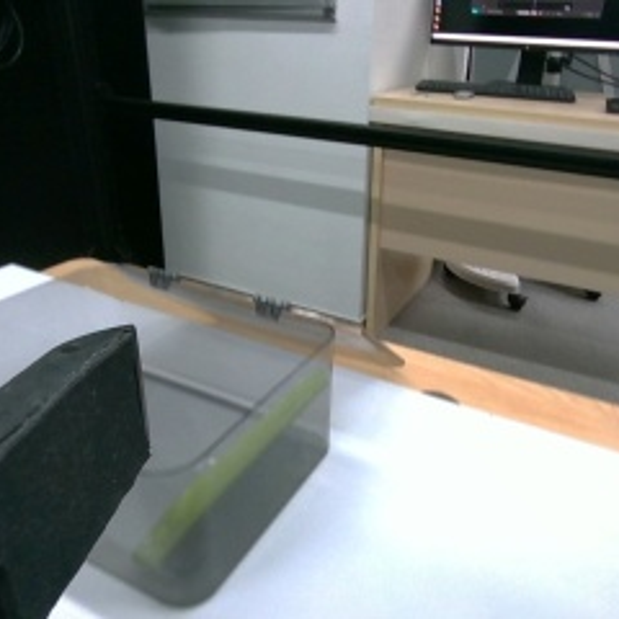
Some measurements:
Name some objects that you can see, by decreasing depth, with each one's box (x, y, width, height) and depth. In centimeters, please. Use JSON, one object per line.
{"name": "office chair base", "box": [444, 263, 85, 49], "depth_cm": 199.5}
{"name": "black keyboard", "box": [415, 80, 160, 23], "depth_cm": 153.2}

